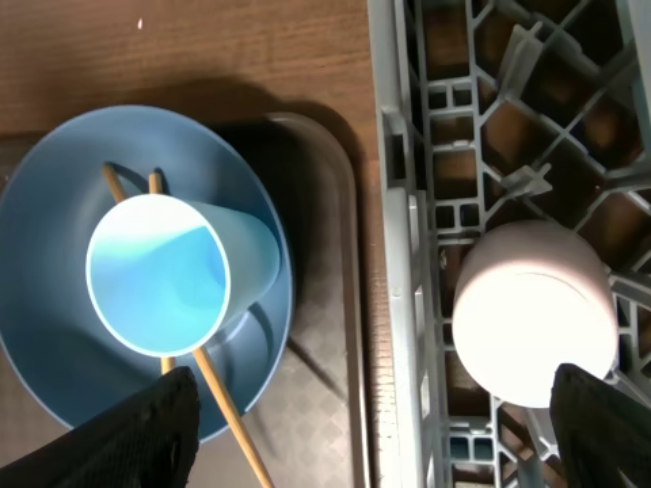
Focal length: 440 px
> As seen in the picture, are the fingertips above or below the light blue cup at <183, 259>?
In the picture, the fingertips are below the light blue cup at <183, 259>.
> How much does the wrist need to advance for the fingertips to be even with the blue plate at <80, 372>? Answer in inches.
I'd say 6.0 in.
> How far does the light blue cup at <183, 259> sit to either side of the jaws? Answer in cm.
Something like 11.5 cm left.
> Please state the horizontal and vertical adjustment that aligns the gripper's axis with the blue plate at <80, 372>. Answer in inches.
The gripper should go 7.4 in left and 5.0 in down.
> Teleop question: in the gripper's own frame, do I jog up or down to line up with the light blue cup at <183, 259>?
It's down.
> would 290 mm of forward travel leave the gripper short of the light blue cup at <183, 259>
no
